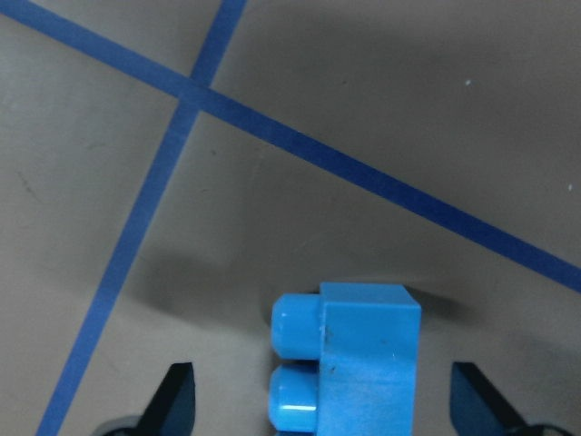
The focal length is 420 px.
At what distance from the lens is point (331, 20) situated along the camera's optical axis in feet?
0.57

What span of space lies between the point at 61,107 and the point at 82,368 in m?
0.12

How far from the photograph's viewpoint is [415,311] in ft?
0.49

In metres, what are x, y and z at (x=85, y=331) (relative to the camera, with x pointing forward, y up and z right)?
(0.188, -0.051, -0.094)

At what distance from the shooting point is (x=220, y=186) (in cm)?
18.1

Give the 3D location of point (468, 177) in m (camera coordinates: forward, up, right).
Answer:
(0.180, 0.017, 0.075)

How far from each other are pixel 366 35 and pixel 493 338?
0.472 feet

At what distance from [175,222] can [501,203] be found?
0.465 feet

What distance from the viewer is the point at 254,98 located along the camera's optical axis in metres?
0.18

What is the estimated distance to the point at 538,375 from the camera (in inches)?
7.53

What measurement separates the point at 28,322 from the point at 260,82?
0.15m

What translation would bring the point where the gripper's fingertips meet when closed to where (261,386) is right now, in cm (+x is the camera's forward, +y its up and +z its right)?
(3.1, -1.9, -2.7)

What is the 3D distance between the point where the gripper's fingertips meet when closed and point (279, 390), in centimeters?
1.9

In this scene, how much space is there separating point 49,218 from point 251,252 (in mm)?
89

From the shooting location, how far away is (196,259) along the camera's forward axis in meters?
0.18

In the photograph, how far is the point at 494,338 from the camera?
0.620ft

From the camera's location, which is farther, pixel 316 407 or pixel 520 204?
pixel 520 204

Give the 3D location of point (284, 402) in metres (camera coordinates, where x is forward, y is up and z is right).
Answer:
(0.158, -0.070, -0.004)

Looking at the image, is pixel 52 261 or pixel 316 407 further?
pixel 52 261

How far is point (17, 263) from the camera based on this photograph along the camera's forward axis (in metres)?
0.18

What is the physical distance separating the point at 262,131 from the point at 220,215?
4.1 centimetres

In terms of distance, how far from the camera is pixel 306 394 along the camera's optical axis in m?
0.16

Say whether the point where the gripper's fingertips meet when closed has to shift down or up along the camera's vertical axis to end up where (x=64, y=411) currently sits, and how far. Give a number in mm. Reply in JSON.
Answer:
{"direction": "down", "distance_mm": 30}

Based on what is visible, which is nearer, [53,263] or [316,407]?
[316,407]

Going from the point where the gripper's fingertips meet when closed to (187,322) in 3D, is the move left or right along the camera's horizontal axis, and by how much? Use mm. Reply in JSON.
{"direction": "left", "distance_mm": 60}
